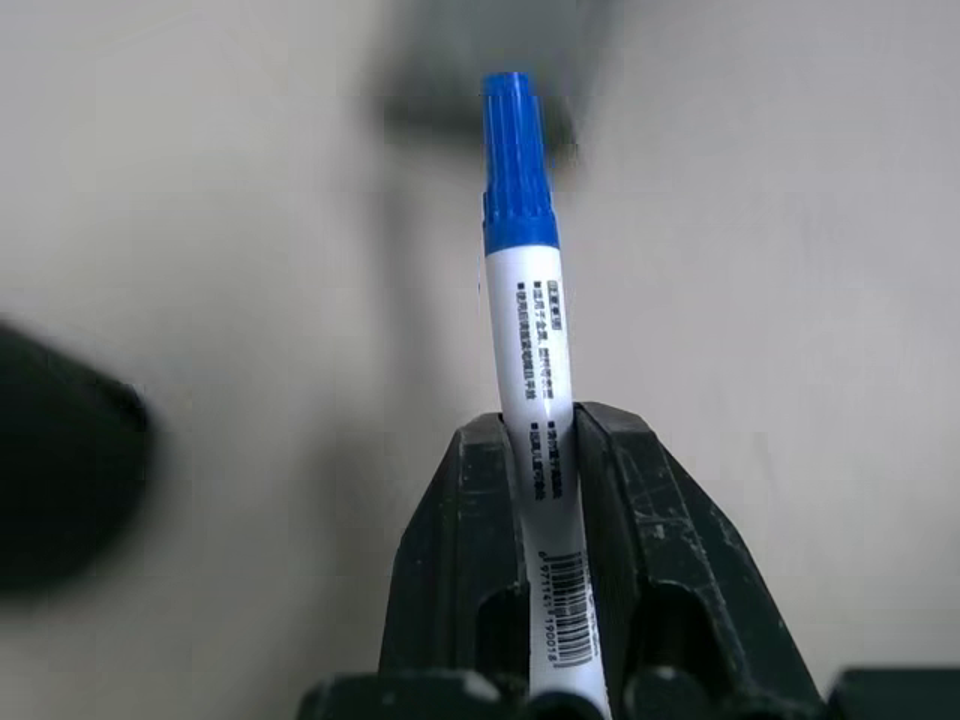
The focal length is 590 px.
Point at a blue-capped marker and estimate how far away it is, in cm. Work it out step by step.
Location: (521, 240)
Opposite edges: (501, 74), (569, 691)
Size in the image = √((569 − 501)² + (691 − 74)²) = 621 px
True size ≈ 10.3 cm
Distance = focal length × true size ÷ size in the image = 590 × 10.3 ÷ 621 = 9.8 cm
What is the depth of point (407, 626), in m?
0.06
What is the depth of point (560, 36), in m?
0.17
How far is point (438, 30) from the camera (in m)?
0.17
